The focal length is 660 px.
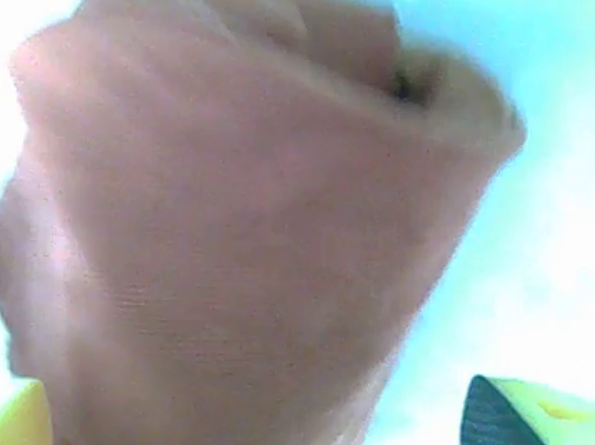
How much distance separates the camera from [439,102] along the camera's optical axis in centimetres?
14.3

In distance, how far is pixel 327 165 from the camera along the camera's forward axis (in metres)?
0.122

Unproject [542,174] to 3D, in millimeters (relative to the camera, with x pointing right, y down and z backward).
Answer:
(56, -11, -152)

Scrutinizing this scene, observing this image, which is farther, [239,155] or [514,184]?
[514,184]

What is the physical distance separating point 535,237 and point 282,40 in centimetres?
7.4

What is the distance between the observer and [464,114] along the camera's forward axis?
0.140 m

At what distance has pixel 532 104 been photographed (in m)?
0.151

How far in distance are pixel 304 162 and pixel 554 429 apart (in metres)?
0.062

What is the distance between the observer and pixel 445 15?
162 mm

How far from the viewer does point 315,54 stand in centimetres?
15.1

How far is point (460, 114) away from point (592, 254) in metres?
0.043

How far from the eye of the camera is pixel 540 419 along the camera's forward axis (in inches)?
3.16

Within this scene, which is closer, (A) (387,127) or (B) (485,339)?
(A) (387,127)

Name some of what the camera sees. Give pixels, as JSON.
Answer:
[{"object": "pants", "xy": [225, 259]}]

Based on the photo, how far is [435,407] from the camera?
18.2cm

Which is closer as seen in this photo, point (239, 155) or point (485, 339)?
point (239, 155)

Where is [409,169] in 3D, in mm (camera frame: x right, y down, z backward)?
(21, -10, -123)
